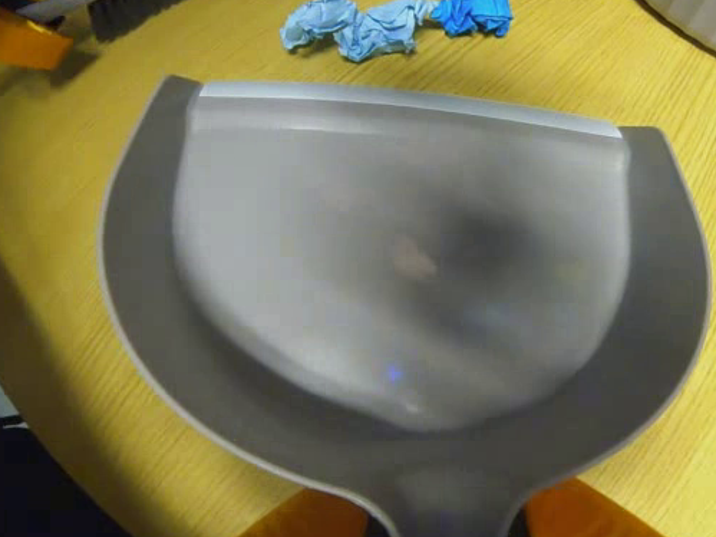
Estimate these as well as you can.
### Is the grey dustpan seen at 412,260 farther from the camera than the blue crumpled paper seen at 398,23? Yes or no?
No.

### how much further is the spot at 81,82 than the spot at 653,227 from the cam
10.6cm.

### So how far away from us is the spot at 104,375 in this picture?
19.1cm.

### Find the depth of the spot at 291,239.
17.2cm.

### Let me know the depth of the spot at 69,422.
18.7cm.

### At what distance from the camera does the spot at 584,251 appear?
16.6cm.

